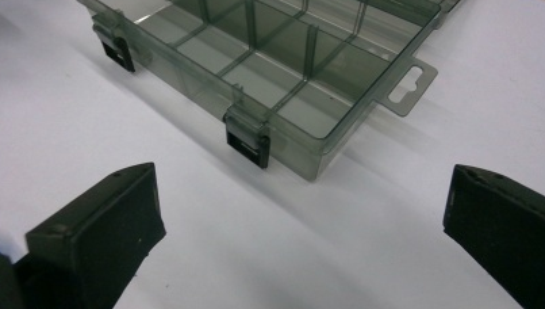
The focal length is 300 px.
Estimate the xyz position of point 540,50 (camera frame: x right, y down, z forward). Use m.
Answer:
(0.197, -0.076, 0.213)

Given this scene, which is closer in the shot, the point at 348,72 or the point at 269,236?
the point at 269,236

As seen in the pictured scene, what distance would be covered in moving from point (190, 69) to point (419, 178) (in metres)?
0.136

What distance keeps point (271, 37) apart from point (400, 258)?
0.495 ft

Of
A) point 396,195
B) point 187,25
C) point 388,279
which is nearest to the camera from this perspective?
point 388,279

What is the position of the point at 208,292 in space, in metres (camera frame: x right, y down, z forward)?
(-0.028, 0.061, 0.130)

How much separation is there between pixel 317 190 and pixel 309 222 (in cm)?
1.8

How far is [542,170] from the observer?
0.160 metres

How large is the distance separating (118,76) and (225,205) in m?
0.125

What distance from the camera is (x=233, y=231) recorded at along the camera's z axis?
0.474 feet

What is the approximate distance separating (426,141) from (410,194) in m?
0.038

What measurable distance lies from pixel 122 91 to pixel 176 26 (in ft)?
0.238

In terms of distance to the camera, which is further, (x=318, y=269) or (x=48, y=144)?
(x=48, y=144)

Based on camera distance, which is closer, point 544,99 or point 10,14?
point 544,99

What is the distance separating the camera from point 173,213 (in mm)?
150

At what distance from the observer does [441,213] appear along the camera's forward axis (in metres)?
0.147

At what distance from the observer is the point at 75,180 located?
160 millimetres

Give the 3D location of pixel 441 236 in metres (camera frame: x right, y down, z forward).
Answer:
(0.082, 0.040, 0.141)

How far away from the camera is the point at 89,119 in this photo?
0.600 feet

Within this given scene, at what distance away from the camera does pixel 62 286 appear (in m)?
0.055

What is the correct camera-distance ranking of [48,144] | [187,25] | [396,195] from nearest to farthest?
[396,195] → [48,144] → [187,25]

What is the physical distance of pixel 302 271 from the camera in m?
0.134

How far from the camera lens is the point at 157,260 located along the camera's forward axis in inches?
5.41
